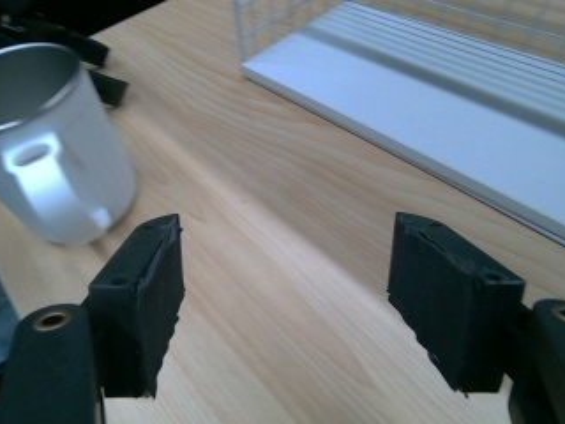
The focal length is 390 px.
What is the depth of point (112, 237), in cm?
26.4
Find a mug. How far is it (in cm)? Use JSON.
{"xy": [15, 99], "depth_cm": 22.5}
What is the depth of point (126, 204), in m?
0.265
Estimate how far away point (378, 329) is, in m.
0.205
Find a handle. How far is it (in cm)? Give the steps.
Pixel: (73, 221)
Edges: (23, 144), (89, 238)
Size in pixels = sqrt((89 - 23)^2 + (238 - 144)^2) = 115 px
True size: about 5.7 cm
Depth = focal length * true size / size in pixels = 390 * 5.7 / 115 = 19.3 cm
